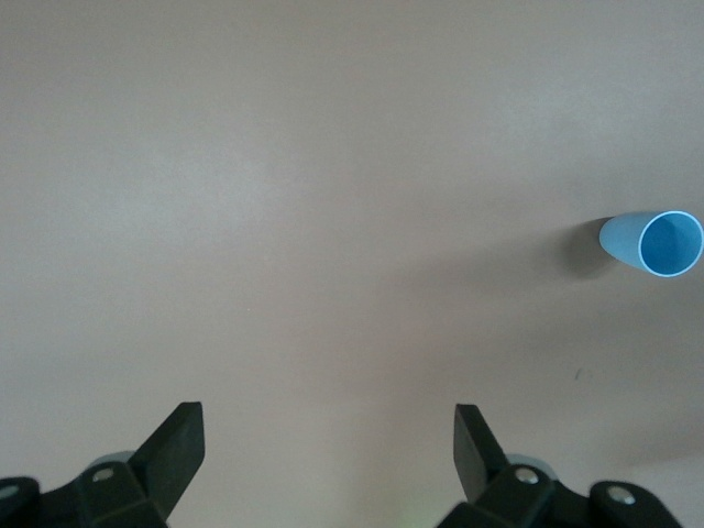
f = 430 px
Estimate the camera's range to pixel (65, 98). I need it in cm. 56 centimetres
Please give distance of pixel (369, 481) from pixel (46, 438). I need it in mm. 500 millimetres
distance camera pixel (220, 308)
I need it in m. 0.61 metres
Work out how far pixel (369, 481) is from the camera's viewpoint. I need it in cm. 67 centimetres
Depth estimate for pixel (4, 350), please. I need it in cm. 62 centimetres
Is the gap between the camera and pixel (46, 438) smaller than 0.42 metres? no
